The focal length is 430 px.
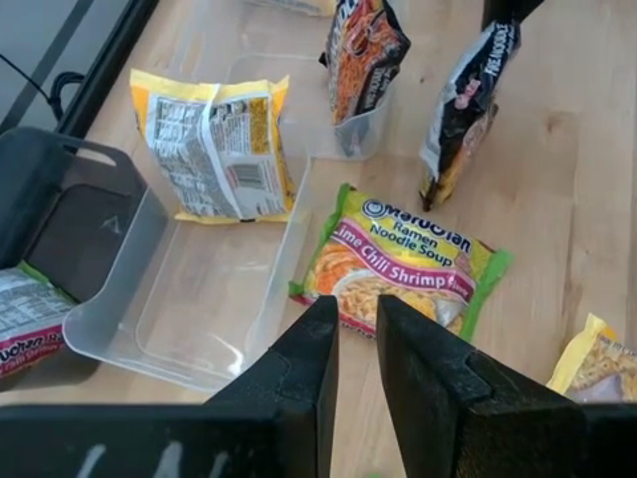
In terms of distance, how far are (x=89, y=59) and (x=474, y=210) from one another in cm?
173.0

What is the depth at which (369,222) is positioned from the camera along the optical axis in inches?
13.71

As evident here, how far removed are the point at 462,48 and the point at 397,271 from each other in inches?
10.40

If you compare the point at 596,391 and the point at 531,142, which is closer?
the point at 596,391

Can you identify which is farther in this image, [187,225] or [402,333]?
[187,225]

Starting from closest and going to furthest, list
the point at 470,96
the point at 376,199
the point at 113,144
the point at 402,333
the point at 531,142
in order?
the point at 402,333 < the point at 470,96 < the point at 376,199 < the point at 531,142 < the point at 113,144

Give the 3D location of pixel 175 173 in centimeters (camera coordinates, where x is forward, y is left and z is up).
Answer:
(33.8, 11.2, 5.2)

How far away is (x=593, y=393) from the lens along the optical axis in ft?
0.957

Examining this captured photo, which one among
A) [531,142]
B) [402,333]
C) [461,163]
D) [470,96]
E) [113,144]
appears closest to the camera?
[402,333]

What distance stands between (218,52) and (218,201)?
0.217m

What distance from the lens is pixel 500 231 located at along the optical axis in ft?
1.203

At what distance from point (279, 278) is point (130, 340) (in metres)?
0.140

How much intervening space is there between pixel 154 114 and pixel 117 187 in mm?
136

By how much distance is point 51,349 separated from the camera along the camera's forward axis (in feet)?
1.054

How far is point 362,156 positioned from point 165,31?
0.954 feet

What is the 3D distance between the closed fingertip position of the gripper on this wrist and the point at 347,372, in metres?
0.245

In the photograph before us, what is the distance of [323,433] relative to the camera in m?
0.067

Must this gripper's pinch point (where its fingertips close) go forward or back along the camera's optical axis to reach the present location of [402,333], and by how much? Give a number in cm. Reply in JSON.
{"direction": "back", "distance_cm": 2.7}

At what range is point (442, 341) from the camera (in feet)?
0.252

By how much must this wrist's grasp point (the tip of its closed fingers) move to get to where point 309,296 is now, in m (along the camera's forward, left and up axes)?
(0.223, 0.018, -0.024)

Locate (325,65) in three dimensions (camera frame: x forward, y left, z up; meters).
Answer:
(0.432, -0.007, 0.174)

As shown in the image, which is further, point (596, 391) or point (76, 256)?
point (76, 256)

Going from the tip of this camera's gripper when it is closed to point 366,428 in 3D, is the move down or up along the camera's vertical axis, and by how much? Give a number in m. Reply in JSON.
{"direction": "down", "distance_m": 0.123}

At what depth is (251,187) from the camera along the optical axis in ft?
1.119

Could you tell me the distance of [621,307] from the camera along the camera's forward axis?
1.089 ft

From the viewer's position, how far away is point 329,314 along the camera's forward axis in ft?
0.305

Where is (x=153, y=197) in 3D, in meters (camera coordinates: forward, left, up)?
(0.369, 0.142, 0.036)
